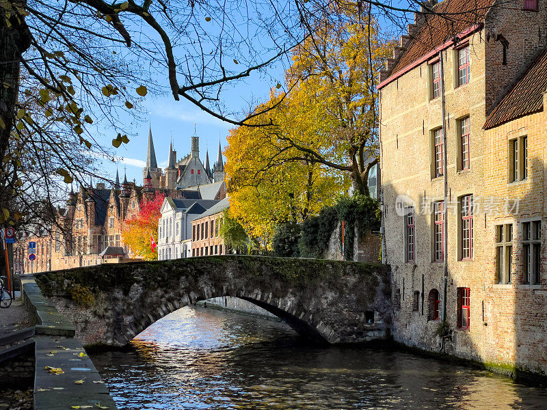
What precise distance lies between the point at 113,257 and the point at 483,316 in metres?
63.9

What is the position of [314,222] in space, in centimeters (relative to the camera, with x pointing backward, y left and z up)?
(-2725, -157, -67)

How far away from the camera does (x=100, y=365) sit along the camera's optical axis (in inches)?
681

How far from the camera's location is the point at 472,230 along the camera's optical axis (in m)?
17.5

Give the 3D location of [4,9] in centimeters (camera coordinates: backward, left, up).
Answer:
(-503, 192, 139)

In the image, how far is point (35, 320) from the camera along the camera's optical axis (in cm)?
1000

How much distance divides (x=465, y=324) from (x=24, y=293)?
36.0 feet

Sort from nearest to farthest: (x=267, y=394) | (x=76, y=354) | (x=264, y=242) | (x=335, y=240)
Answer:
(x=76, y=354) → (x=267, y=394) → (x=335, y=240) → (x=264, y=242)

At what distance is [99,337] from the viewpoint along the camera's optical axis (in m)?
19.6

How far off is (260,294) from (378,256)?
5.80 meters

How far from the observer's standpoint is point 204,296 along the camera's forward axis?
2073 cm

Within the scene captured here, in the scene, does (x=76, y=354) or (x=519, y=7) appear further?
(x=519, y=7)

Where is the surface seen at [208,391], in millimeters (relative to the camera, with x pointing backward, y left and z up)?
(-14594, 1352, -3872)

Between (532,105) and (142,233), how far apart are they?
53.0 meters

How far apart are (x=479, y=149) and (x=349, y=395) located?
7.03 m

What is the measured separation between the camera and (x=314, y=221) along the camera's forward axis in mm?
27250

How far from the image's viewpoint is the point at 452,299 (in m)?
18.2

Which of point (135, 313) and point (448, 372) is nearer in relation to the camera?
point (448, 372)

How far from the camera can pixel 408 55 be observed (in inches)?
859

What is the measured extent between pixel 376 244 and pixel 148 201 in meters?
46.7

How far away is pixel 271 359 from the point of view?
63.4ft

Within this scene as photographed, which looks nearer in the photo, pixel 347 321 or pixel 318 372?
pixel 318 372

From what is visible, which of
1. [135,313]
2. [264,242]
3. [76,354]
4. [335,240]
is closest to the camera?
[76,354]
